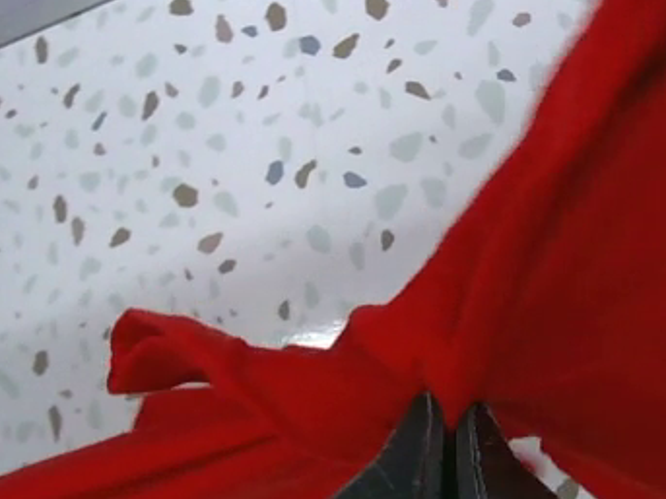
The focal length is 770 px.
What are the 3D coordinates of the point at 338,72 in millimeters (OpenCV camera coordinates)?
(5, -107, 482)

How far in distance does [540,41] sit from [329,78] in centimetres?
13.3

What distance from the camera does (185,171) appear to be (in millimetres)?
535

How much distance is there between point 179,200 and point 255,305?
0.093 m

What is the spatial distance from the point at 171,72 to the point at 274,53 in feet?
0.268

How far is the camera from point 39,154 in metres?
0.604

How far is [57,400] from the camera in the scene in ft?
1.899

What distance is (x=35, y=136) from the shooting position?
23.93 inches

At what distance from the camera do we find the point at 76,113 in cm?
58.9

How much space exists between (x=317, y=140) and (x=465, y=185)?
103mm

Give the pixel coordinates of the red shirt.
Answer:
(635,305)

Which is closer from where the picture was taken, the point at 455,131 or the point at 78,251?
the point at 455,131

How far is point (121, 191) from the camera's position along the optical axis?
56.3cm

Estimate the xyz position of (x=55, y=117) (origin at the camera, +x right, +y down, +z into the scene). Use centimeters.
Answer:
(-19.7, -9.4, 59.9)

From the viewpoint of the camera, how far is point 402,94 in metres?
0.459

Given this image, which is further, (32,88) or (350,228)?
(32,88)

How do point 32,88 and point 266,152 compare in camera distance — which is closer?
point 266,152

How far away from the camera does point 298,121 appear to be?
1.620 feet
